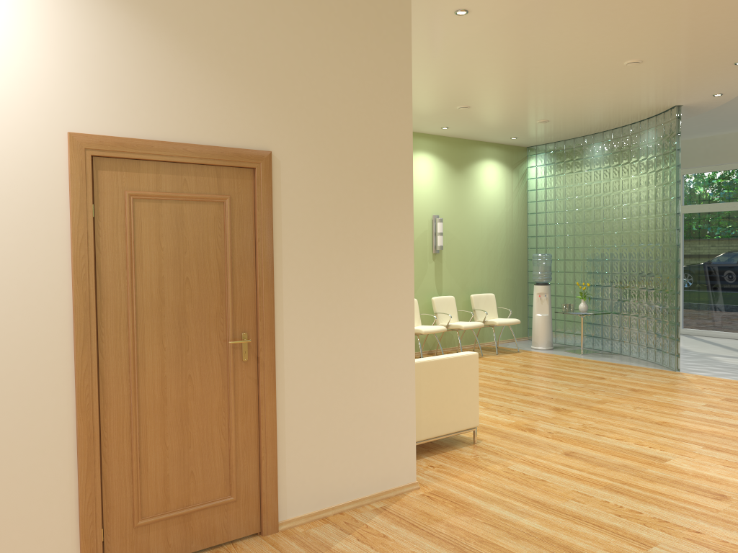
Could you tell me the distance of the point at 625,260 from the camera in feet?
30.6

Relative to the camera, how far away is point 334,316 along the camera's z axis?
3.79m

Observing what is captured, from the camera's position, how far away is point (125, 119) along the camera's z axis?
10.00 feet

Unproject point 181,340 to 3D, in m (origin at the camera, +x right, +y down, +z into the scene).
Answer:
(-0.95, 0.33, 3.25)

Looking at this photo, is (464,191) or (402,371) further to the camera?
(464,191)

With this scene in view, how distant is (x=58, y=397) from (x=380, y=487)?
2.02m

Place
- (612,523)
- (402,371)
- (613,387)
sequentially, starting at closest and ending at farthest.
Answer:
(612,523) < (402,371) < (613,387)

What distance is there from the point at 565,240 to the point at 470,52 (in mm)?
5406

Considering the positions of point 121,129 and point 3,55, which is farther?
point 121,129

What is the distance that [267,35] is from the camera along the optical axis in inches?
137

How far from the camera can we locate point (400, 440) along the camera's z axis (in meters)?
4.12

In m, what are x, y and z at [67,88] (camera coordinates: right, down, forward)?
(-1.36, -0.85, 2.89)

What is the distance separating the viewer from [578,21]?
502 centimetres

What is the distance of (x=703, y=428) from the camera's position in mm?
5544

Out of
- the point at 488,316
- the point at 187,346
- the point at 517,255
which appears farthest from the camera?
the point at 517,255

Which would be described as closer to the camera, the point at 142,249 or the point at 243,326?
the point at 142,249

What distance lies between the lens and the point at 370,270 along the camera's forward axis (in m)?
3.95

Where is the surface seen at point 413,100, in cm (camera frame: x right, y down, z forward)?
(52, -208, 754)

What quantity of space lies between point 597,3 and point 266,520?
4169mm

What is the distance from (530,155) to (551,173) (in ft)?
1.91

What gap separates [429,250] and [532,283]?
236 cm

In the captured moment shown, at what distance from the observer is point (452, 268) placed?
33.0 ft

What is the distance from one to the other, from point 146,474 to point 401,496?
5.43ft
